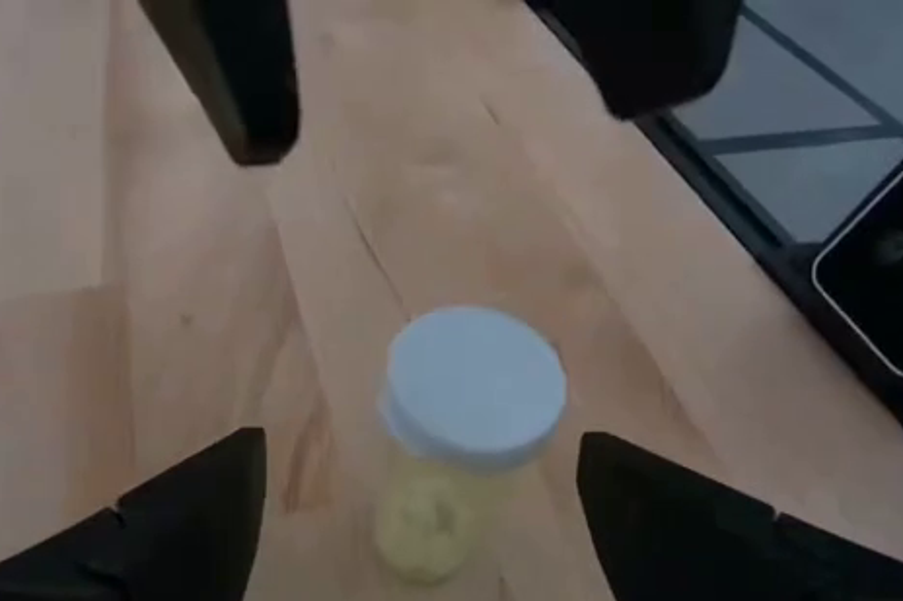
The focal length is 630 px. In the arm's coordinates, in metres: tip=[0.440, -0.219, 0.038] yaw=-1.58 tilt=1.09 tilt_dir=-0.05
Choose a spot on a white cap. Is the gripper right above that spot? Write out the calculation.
White cap: at (473, 399)
Spot straight below the gripper: (433, 466)
Offset right in the image ≈ 0.003 m
Offset up in the image ≈ -0.002 m
Image right, in the arm's axes = (cos(yaw), sin(yaw)) = (cos(-1.58), sin(-1.58)) = (-0.009, -1.000)
Image up, in the arm's axes = (-sin(yaw), cos(yaw)) = (1.000, -0.009)
Move = offset right × image right + offset up × image up = 0.003 × (-0.009, -1.000) + (-0.002) × (1.000, -0.009) = (-0.002, -0.003) m
New position = tip + move = (0.440, -0.219) + (-0.002, -0.003) = (0.438, -0.222) m
Distance to move = √((-0.002)² + (-0.003)²) = 0.004 m
Lined up (within 0.02 m)? 0.004 < 0.02, so yes
